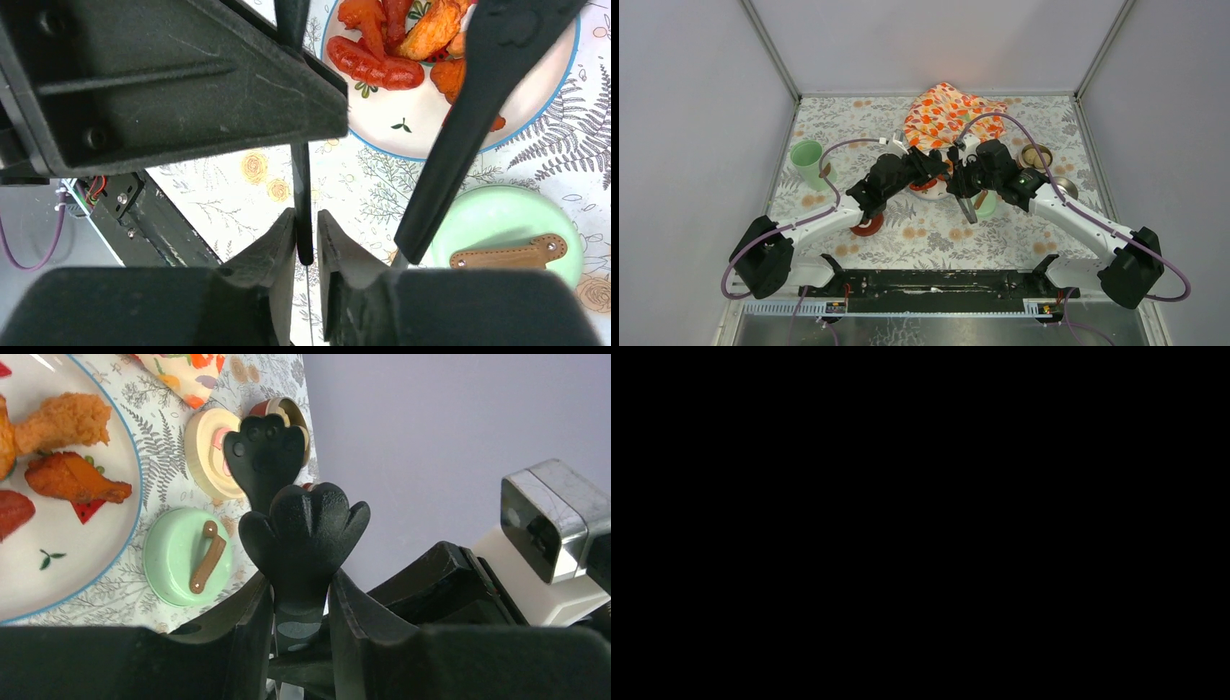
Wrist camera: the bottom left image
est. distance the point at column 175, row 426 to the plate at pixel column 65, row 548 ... 18 cm
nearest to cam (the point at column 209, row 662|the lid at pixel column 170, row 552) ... the point at column 209, row 662
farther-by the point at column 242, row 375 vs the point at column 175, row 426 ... 12 cm
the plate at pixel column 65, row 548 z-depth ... 23 cm
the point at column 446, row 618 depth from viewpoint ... 15 cm
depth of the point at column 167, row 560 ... 30 cm
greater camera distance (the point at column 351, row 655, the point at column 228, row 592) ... the point at column 228, row 592
